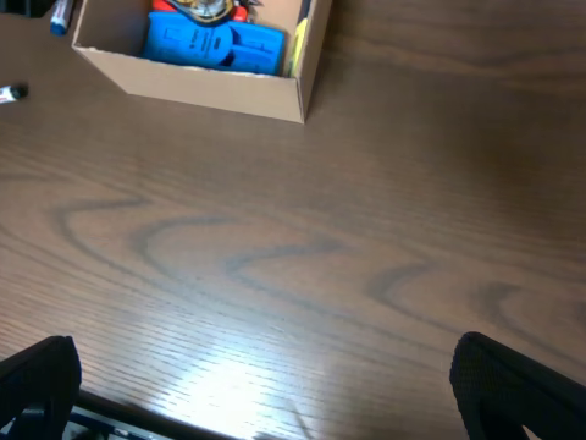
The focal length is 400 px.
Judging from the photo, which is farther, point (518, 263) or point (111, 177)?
point (111, 177)

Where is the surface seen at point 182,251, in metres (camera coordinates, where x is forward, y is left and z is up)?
(0.386, 0.110, -0.031)

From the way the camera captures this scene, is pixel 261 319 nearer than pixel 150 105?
Yes

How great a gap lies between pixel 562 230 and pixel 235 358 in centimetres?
31.6

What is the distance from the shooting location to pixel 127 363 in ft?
1.24

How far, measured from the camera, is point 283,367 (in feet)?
1.21

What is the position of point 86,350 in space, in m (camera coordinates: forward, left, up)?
(0.382, 0.208, -0.131)

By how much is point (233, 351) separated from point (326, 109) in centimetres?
25.0

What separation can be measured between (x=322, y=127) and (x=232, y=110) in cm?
9.3

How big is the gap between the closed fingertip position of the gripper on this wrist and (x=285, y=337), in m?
0.29

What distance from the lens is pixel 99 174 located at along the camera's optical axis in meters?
0.40

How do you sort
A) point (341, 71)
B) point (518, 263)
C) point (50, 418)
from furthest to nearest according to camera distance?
1. point (341, 71)
2. point (518, 263)
3. point (50, 418)

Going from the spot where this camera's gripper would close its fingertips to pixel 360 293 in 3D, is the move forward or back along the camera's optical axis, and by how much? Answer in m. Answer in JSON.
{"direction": "forward", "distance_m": 0.277}

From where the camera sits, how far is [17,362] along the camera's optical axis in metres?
0.07

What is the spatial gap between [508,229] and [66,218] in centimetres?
43.1

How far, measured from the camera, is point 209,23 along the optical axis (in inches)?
14.58

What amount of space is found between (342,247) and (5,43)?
43.9cm

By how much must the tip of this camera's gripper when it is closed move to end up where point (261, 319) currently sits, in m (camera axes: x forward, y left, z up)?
(0.280, 0.022, -0.060)

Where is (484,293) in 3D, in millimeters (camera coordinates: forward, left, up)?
(365, -169, -66)

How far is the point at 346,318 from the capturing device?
0.37 meters

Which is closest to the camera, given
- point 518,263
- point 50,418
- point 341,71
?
point 50,418

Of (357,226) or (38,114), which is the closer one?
(357,226)

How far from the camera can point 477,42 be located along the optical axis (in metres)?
0.39

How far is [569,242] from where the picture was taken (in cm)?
36.5

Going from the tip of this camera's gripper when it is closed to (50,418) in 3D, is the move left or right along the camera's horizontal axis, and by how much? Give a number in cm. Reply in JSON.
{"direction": "left", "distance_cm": 4.5}

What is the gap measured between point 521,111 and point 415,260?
16.9 cm

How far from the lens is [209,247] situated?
384 millimetres
